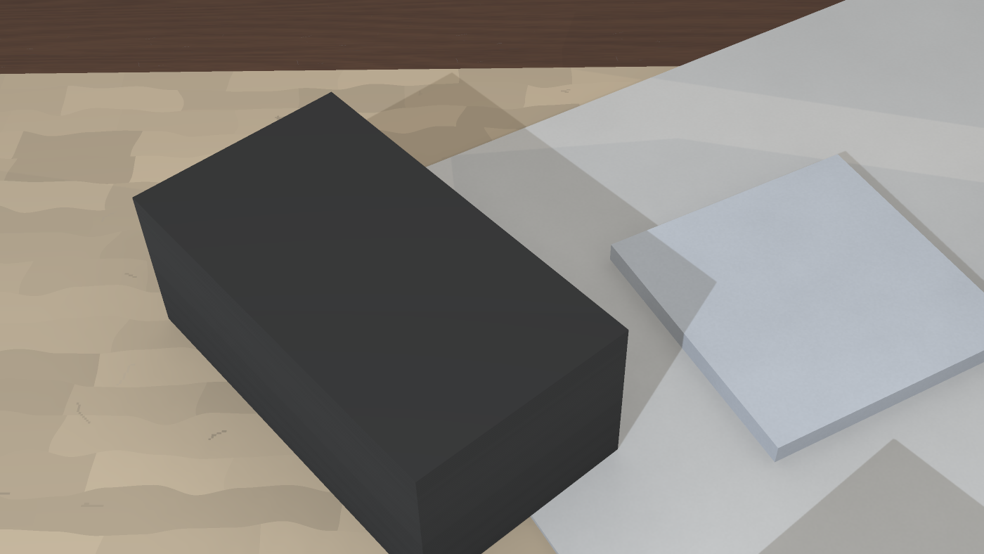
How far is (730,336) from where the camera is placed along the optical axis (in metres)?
0.335

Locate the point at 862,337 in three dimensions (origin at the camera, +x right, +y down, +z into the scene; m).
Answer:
(0.094, 0.015, 0.334)

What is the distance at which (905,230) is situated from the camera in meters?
0.360

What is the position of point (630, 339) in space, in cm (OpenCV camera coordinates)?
(3.6, 1.6, 34.3)

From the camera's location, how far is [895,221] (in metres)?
0.362

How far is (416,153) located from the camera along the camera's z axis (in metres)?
0.395

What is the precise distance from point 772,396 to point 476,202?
0.346 ft

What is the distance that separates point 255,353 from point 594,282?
0.327 ft

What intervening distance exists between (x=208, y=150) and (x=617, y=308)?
0.448ft

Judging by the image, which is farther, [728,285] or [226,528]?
[728,285]

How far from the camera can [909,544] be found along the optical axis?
30.0 cm

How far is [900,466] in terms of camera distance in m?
0.315

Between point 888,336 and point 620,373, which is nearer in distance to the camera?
point 620,373

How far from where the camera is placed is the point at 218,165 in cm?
32.5

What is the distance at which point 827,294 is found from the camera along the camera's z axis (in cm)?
34.5

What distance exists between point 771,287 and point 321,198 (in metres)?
0.120

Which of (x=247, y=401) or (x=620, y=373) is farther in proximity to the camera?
(x=247, y=401)
